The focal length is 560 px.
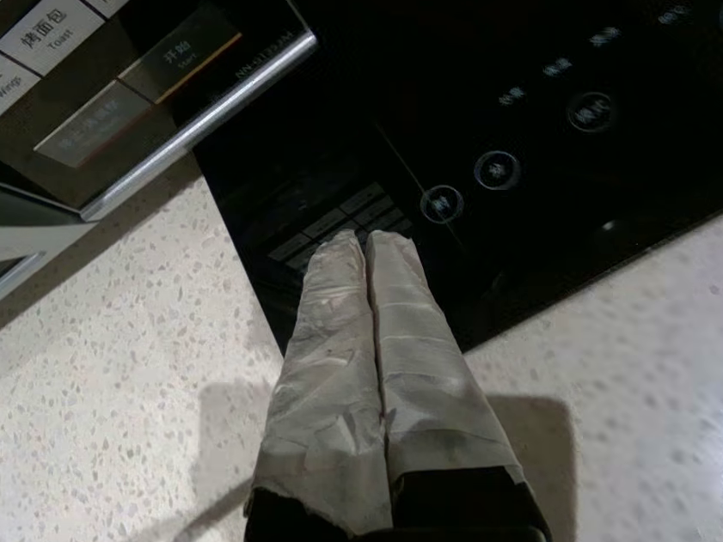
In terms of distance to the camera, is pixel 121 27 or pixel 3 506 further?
pixel 3 506

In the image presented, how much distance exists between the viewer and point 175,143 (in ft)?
0.611

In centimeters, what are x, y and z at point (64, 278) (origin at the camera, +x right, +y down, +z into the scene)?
(-13.2, 0.3, 23.6)

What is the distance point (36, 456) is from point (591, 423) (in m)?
0.217

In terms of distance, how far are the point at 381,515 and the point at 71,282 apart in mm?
211

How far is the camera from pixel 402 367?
0.093 metres

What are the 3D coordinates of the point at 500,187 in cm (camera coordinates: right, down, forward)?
(4.3, -2.6, 18.2)

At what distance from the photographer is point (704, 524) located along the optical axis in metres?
0.150

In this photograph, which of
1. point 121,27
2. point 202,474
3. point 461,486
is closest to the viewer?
point 461,486

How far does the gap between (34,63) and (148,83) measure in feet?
0.106

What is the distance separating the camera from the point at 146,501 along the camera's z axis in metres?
0.204

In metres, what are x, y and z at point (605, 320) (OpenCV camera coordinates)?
(0.070, 0.015, 0.168)

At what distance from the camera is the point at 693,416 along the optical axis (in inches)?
6.14

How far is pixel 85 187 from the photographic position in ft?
0.601

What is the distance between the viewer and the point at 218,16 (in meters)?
0.155

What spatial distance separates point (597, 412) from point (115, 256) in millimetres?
190

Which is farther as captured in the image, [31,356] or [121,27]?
[31,356]

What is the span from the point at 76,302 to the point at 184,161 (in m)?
0.078

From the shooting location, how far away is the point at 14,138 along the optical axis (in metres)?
0.151

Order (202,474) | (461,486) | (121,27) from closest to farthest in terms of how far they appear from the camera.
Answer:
(461,486)
(121,27)
(202,474)

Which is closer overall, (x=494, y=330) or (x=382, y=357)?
(x=382, y=357)

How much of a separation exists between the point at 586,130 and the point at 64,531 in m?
0.244

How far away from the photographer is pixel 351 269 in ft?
0.383
